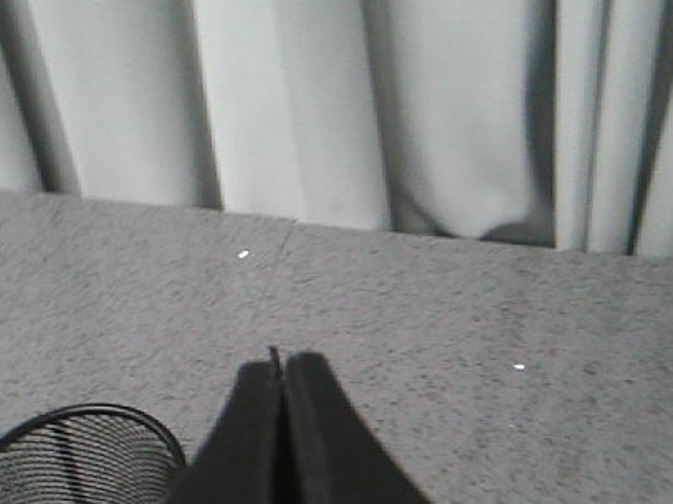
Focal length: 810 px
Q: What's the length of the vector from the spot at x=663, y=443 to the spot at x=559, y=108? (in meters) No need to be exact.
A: 0.21 meters
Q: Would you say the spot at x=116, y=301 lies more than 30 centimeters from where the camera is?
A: Yes
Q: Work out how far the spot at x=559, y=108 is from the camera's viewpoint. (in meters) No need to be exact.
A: 0.52 meters
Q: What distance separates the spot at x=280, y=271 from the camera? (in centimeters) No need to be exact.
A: 55 centimeters
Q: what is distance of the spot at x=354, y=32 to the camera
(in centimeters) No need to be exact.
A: 51 centimeters
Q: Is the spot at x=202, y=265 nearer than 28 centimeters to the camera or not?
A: No
